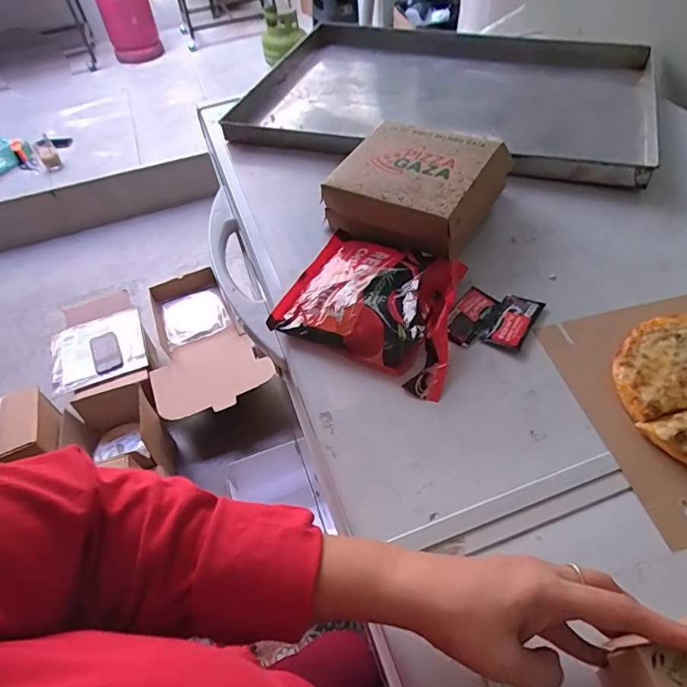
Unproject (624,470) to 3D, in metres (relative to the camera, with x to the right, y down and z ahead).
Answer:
(0.215, 0.097, 0.373)

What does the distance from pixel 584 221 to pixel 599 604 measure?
0.442m

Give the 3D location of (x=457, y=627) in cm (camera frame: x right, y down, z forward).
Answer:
(5.9, 14.7, 25.3)

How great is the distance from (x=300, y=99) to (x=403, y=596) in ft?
2.619

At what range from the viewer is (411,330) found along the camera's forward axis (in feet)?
1.462

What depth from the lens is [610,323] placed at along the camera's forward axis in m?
0.466

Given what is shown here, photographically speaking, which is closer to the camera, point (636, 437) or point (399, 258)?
point (636, 437)

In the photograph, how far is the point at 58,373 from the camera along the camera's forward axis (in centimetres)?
152.4

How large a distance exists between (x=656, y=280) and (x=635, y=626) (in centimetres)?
36.3

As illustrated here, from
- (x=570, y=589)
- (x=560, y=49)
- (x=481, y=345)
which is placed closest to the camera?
(x=570, y=589)

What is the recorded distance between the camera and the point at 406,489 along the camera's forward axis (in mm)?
378

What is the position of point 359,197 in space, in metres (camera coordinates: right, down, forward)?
(0.018, -0.158, 0.529)

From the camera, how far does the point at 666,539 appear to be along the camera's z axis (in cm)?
34.2

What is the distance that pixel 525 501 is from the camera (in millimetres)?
365

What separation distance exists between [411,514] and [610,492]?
150mm

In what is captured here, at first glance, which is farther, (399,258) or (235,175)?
(235,175)

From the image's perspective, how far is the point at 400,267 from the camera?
496mm

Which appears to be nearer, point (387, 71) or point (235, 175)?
point (235, 175)

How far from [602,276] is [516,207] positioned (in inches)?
5.46

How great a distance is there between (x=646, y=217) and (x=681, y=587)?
0.408 m

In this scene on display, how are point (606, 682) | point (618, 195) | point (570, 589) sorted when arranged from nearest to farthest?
point (570, 589) < point (606, 682) < point (618, 195)

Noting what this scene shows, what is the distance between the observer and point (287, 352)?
49.7 centimetres

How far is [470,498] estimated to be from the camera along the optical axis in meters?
0.369
